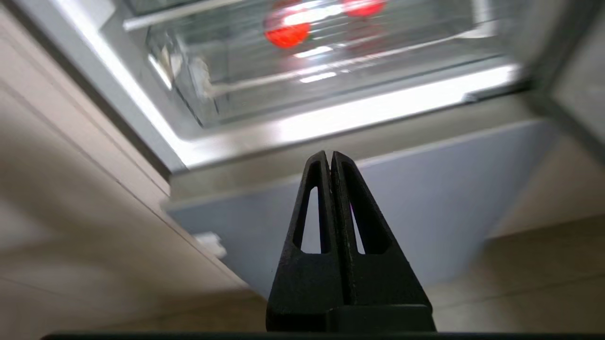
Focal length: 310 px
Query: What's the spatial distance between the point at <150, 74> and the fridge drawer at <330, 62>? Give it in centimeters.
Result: roughly 23.3 cm
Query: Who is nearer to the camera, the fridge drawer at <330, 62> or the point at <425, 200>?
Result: the fridge drawer at <330, 62>
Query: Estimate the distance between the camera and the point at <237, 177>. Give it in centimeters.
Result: roughly 43.3 cm
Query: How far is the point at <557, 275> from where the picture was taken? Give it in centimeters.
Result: roughly 95.6 cm
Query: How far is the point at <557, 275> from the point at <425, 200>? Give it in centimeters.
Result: roughly 79.2 cm
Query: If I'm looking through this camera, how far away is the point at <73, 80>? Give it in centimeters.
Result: roughly 34.7 cm
